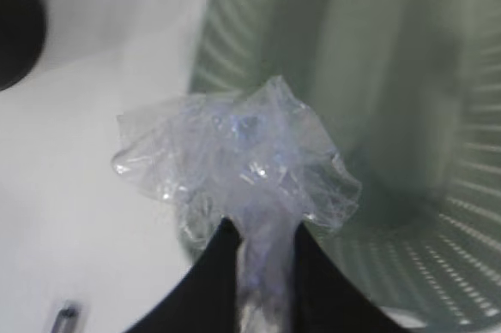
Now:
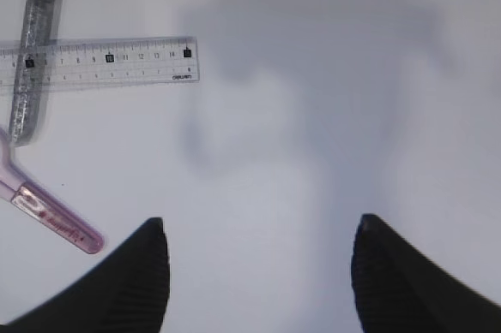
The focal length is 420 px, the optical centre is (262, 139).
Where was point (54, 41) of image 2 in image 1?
out of view
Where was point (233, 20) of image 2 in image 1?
out of view
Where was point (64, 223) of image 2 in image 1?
out of view
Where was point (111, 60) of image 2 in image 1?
out of view
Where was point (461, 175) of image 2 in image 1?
out of view
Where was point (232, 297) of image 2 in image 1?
out of view
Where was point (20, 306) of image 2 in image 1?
out of view
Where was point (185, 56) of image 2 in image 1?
out of view
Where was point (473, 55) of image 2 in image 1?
out of view
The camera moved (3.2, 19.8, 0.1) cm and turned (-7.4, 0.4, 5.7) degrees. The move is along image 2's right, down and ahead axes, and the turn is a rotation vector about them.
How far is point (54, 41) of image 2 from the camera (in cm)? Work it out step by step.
Same point in image 1: out of view, so can't triangulate
Depth ≈ 28.5 cm
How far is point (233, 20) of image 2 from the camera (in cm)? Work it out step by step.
Same point in image 1: out of view, so can't triangulate
Depth ≈ 27.8 cm
